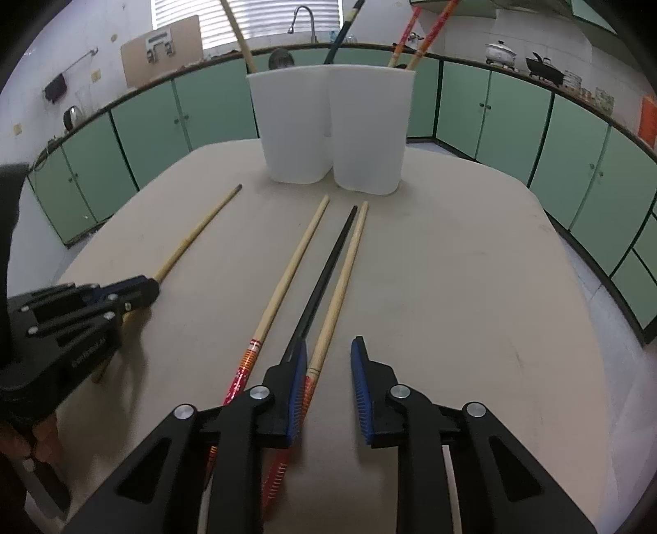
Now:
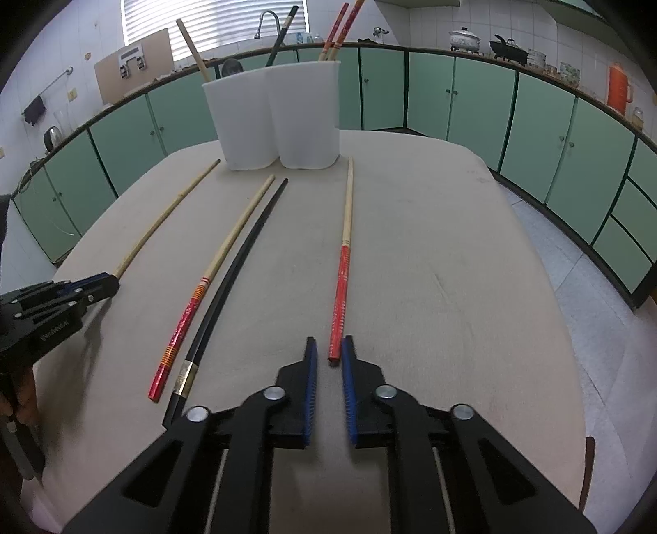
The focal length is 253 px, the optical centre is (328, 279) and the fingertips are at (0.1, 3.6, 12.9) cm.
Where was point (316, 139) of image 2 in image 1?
[380, 158]
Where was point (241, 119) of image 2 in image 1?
[292, 123]
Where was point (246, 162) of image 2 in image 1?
[293, 174]
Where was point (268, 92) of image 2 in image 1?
[328, 93]
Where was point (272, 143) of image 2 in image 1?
[326, 155]
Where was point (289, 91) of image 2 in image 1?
[357, 98]
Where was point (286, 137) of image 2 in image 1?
[344, 150]
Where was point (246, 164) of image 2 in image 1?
[293, 176]
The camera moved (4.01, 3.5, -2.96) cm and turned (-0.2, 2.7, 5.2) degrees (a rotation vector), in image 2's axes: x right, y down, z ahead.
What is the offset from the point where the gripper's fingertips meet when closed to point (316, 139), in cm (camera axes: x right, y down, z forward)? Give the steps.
In image 1: (380, 158)
Lens distortion: too large to triangulate
Depth ≈ 23.1 cm
Right of the camera ≈ -1.2 cm
Down from the camera ≈ -14.4 cm
From the fingertips = (right, down, depth) − fingertips = (-1.2, -14.4, 23.1) − (0.1, 3.6, 12.9) = (-1.3, -18.0, 10.2) cm
Between the fingers? no
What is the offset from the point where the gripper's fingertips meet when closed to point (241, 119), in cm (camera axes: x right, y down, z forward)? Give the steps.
In image 1: (292, 123)
Lens distortion: too large to triangulate
Depth ≈ 22.2 cm
Right of the camera ≈ -9.5 cm
Down from the camera ≈ -17.4 cm
From the fingertips = (right, down, depth) − fingertips = (-9.5, -17.4, 22.2) − (0.1, 3.6, 12.9) = (-9.6, -21.0, 9.3) cm
Between the fingers? no
